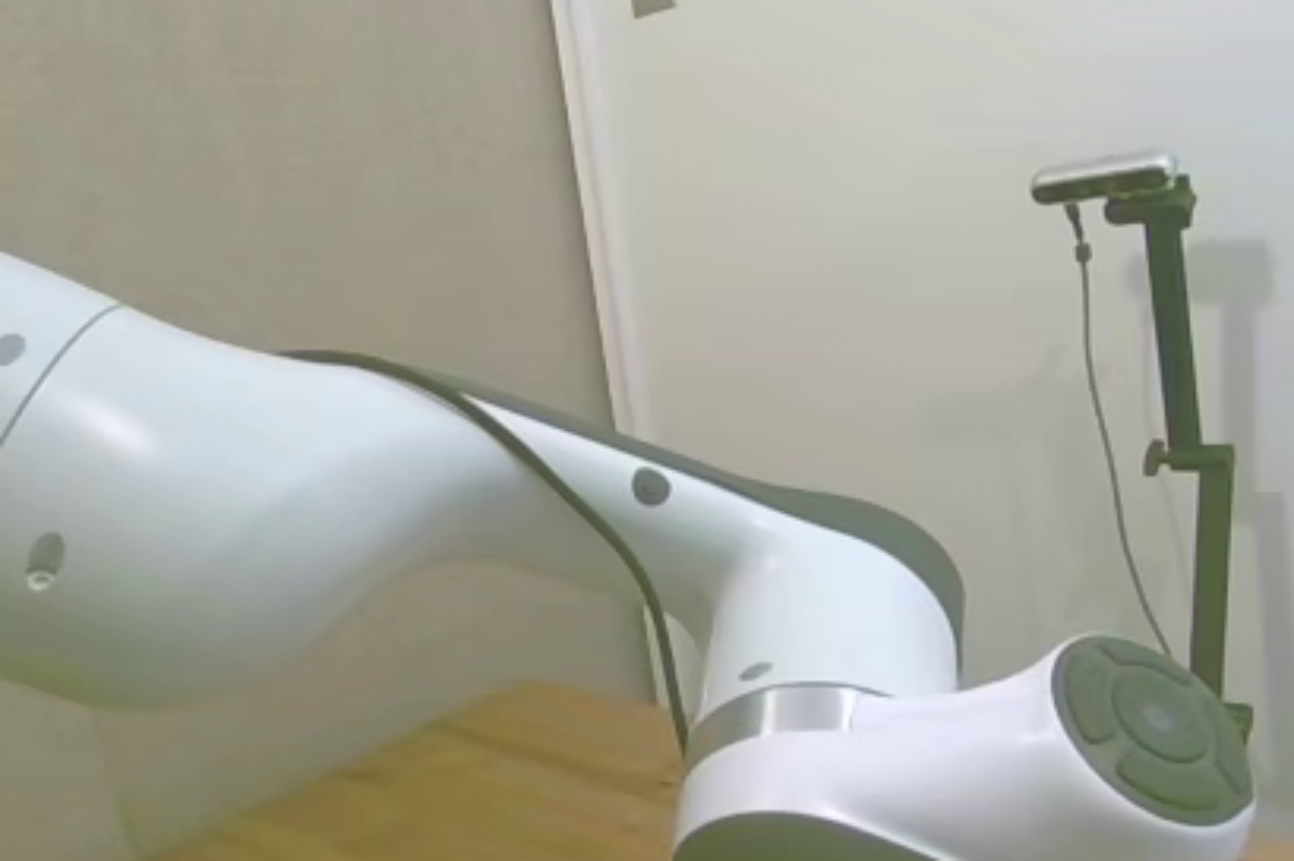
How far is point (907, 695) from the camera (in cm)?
38.8
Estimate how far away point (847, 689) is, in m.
0.395
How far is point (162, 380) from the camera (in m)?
0.325
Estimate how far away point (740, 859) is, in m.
0.372
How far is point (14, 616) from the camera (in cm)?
30.9
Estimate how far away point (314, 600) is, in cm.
34.6
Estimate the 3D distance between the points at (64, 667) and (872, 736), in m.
0.226
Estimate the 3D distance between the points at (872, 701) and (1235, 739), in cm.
10.9
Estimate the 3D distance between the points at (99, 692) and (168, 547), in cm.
5.0
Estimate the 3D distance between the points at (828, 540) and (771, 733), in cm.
8.8
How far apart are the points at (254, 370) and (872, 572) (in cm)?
21.4
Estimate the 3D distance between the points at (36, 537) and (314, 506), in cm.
6.7
